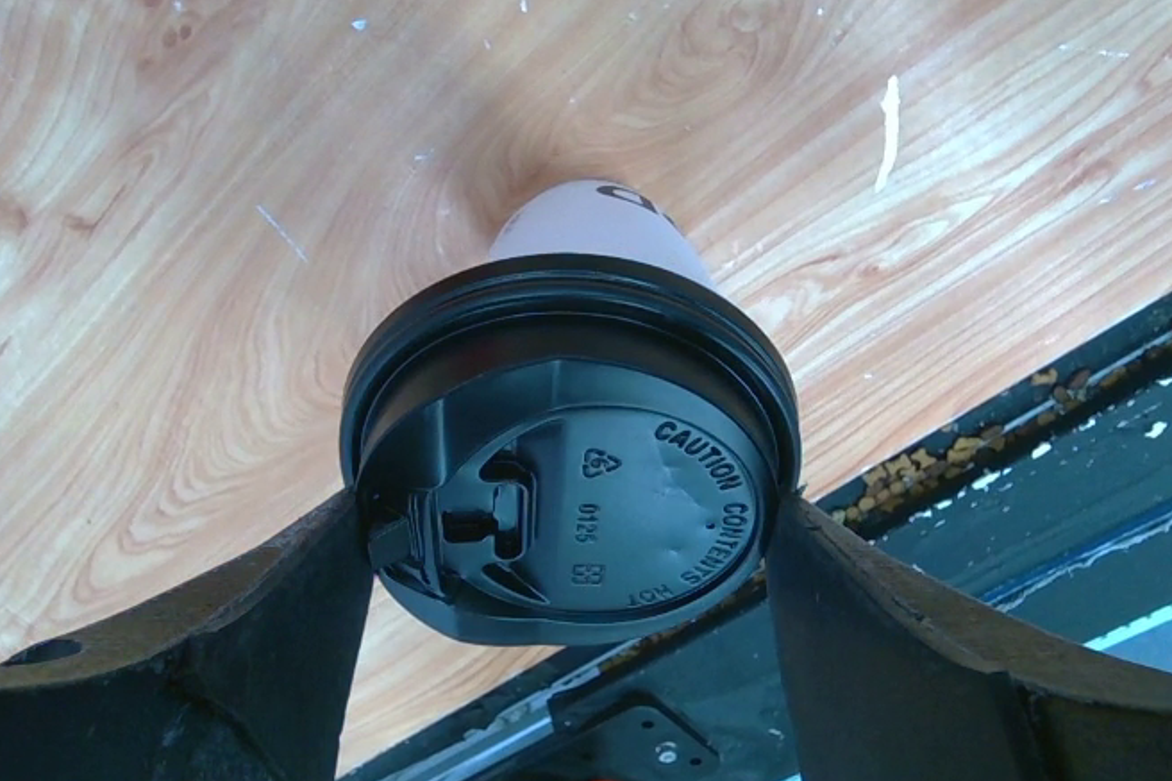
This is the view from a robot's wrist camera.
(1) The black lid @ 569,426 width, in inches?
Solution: I'd estimate 3.2 inches.
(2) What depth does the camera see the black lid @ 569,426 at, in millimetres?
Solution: Its depth is about 126 millimetres.
